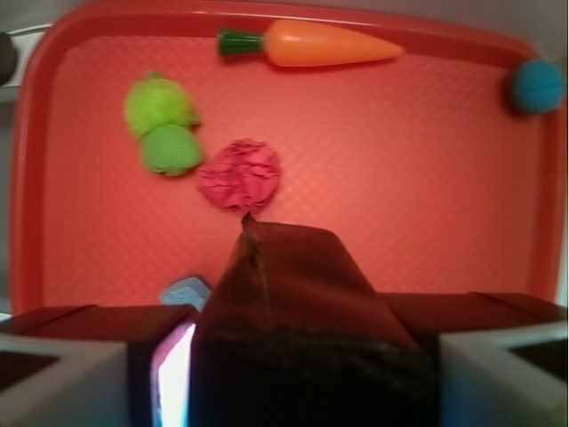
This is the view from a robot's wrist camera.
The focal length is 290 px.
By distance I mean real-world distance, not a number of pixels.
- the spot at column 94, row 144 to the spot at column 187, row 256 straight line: 107 mm.
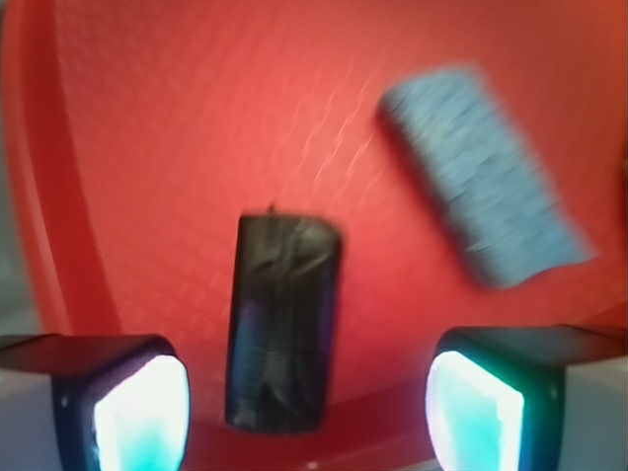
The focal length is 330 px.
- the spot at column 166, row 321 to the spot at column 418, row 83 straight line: 115 mm.
